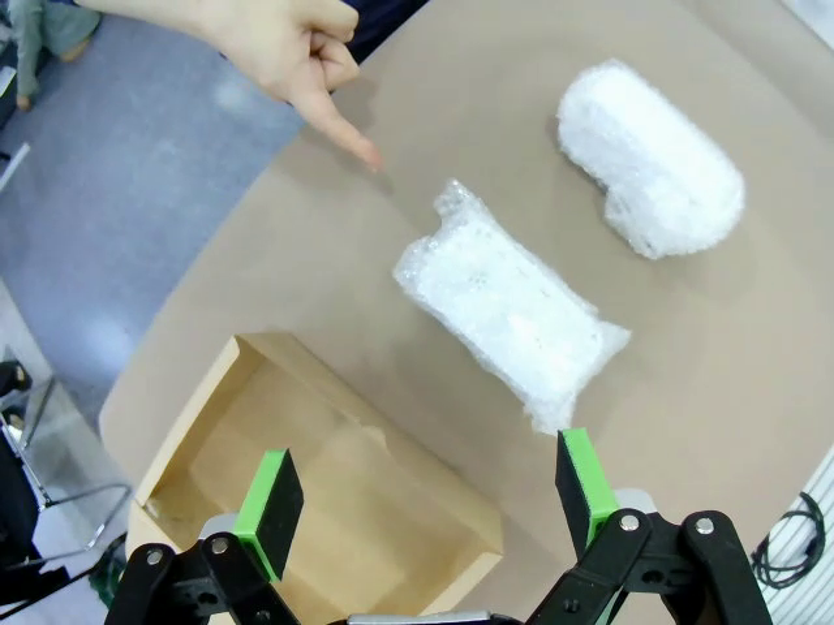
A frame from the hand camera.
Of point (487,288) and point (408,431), point (487,288) is higher.
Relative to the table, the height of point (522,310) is 54 millimetres.
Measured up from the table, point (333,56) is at 123 millimetres.
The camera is 386 millimetres above the table.
